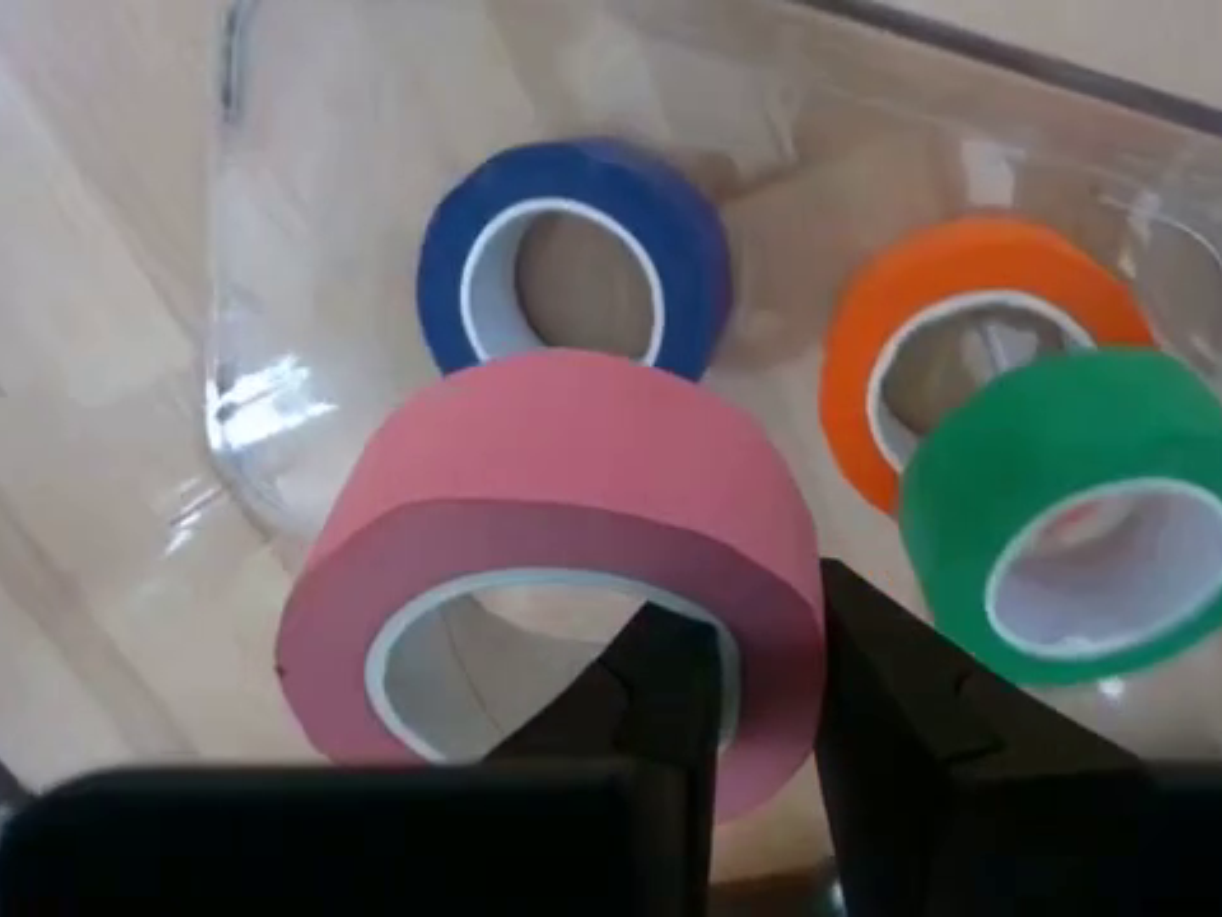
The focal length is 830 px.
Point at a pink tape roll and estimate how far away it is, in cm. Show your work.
Position in the image: (563, 462)
Endpoints: (322, 535), (821, 611)
Size in the image = √((821 − 322)² + (611 − 535)²) = 505 px
Actual size ≈ 5.0 cm
Depth = focal length × actual size ÷ size in the image = 830 × 5.0 ÷ 505 = 8.2 cm
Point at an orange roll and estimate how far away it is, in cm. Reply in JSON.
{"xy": [981, 263], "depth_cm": 14.7}
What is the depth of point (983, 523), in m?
0.14
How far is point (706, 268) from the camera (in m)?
0.15
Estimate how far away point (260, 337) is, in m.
0.21
